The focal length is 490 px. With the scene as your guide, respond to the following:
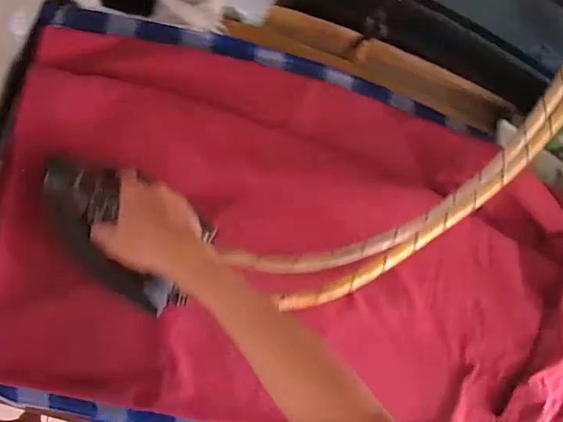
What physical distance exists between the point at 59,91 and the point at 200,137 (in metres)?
0.183

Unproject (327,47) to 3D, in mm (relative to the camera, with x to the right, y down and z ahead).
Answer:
(71, -248, 701)

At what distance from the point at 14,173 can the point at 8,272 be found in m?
0.116

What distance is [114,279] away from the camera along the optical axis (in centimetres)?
50.2

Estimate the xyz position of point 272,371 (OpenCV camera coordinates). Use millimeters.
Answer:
(-6, 130, 377)

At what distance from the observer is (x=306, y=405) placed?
36.9cm

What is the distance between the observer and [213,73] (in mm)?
609

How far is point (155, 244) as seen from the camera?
39.8cm

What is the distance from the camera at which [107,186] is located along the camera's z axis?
0.426 m

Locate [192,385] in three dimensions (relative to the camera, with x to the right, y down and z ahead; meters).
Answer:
(-0.105, 0.206, 0.541)

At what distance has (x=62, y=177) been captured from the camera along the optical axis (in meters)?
0.405

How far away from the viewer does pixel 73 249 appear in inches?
19.42

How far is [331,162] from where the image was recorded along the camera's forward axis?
2.038 ft

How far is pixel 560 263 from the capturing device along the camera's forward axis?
670 mm
